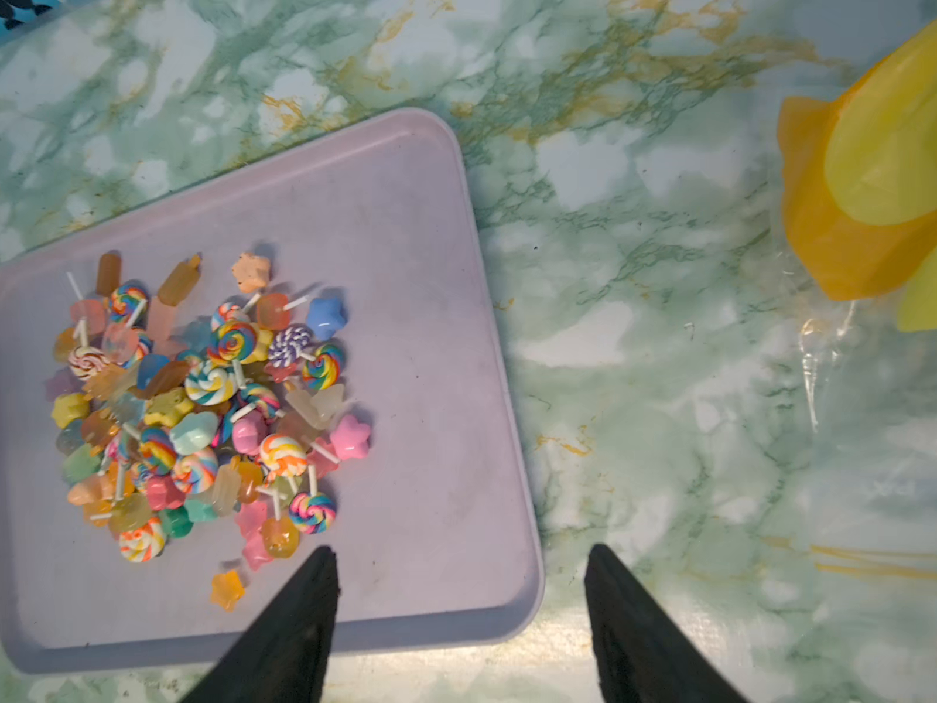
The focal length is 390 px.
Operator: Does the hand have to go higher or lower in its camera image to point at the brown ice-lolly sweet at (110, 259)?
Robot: Up.
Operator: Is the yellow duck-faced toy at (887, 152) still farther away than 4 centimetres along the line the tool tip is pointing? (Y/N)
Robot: Y.
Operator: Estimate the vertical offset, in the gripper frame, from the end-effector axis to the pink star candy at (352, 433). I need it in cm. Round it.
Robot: Down: 5 centimetres.
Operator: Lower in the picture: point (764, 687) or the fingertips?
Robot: Point (764, 687).
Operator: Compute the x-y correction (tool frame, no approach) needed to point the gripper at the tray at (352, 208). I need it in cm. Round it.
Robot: Left: 6 centimetres; up: 5 centimetres.
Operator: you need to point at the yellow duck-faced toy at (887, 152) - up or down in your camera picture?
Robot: Up.
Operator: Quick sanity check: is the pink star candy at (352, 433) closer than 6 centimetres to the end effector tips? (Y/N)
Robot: N.
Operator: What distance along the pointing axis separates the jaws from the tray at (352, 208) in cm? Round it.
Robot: 18 centimetres.
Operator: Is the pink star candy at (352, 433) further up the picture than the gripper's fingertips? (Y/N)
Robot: Y.
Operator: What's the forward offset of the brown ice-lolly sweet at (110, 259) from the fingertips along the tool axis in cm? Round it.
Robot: 21 centimetres.
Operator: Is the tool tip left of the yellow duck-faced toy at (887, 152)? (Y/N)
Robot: Y.
